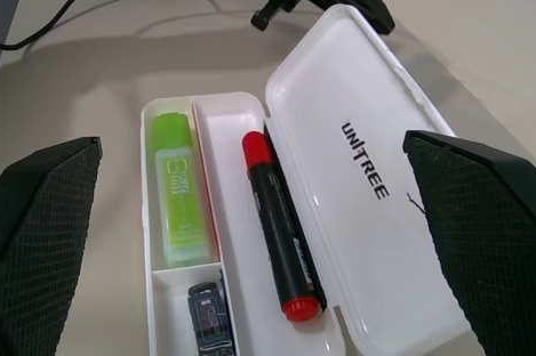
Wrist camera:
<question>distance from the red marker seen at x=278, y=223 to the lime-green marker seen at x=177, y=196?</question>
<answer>2 inches</answer>
